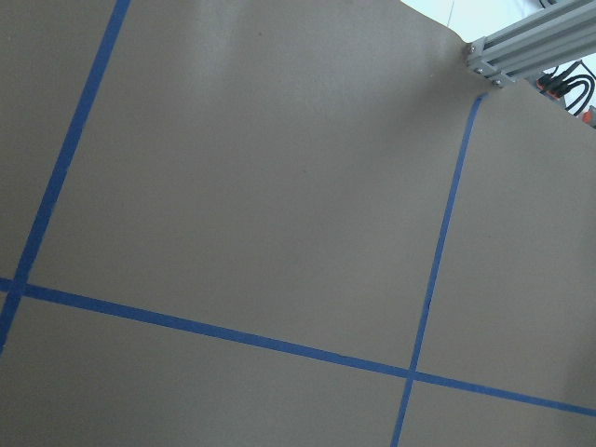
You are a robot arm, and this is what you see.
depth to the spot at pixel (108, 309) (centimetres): 36.3
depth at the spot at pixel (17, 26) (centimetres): 33.6
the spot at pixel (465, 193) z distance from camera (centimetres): 52.8
